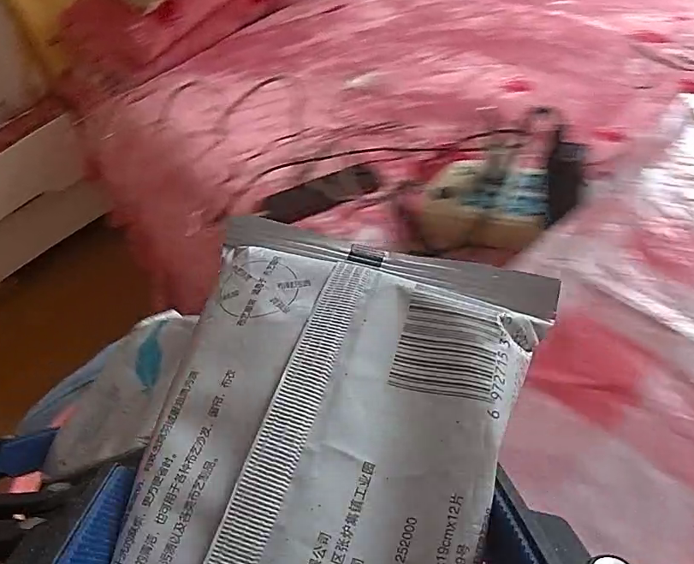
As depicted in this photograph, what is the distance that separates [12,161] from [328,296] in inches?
63.19

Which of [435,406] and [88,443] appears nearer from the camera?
[435,406]

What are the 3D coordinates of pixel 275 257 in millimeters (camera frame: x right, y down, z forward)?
(-19, -7, 140)

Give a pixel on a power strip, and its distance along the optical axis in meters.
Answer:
[486, 195], 0.474 meters

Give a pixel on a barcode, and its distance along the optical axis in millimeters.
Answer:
(446, 350), 118 millimeters

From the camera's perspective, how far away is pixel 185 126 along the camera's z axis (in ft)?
2.907

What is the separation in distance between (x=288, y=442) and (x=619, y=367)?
185mm

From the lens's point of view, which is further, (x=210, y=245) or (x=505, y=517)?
(x=210, y=245)

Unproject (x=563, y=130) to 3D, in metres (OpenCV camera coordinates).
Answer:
(0.169, -0.120, 0.376)

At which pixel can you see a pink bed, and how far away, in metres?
(472, 81), 0.767 metres

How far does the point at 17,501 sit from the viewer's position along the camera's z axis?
0.426 feet

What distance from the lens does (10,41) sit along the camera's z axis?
150.4cm

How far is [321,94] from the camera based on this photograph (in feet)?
2.831

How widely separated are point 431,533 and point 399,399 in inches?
1.19

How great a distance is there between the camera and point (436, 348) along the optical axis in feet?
0.391

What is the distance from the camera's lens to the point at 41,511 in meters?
0.131

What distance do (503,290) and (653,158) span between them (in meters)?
0.306

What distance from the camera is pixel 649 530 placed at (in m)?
0.161

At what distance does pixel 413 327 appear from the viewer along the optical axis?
12.4 cm
